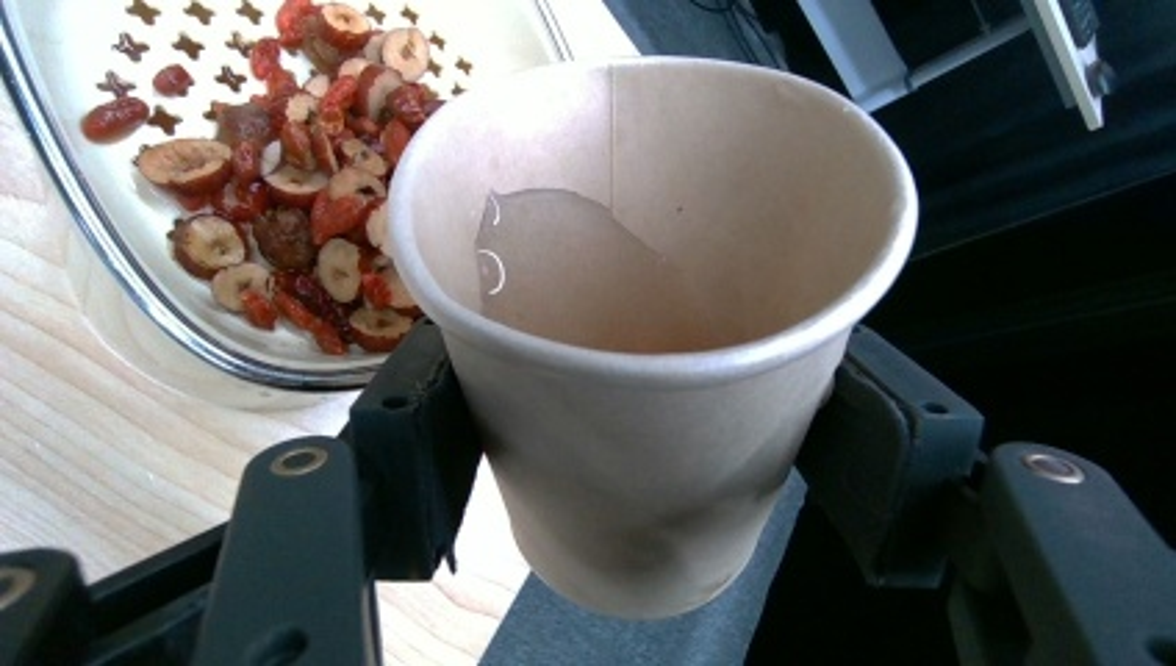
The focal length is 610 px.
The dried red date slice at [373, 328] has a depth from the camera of 15.1cm.
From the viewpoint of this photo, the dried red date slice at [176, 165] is 13.9cm away.
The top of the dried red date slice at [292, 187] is 11.8cm above the table.
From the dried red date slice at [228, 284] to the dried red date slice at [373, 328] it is 3.3cm.
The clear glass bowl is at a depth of 13.1cm.
